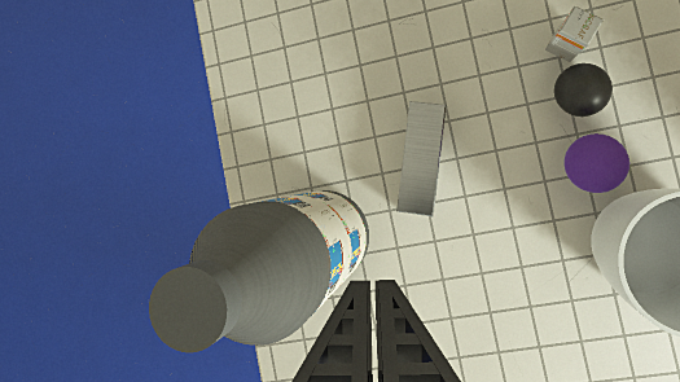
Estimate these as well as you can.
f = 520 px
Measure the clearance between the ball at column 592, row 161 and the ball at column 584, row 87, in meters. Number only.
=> 0.012
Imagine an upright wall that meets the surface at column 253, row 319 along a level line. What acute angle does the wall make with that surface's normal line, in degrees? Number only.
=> 64
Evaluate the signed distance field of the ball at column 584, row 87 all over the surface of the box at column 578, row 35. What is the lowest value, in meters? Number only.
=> 0.005
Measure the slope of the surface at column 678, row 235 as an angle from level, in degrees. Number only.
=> 0
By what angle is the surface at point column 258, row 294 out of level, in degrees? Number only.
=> 64
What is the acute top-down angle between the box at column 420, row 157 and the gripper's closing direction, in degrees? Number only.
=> 81
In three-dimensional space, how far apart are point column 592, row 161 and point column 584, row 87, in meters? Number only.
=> 0.045
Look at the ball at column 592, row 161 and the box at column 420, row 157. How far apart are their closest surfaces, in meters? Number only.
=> 0.079
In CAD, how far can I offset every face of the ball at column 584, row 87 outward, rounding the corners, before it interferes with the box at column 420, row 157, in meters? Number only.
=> 0.070
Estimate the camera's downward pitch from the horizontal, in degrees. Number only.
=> 77
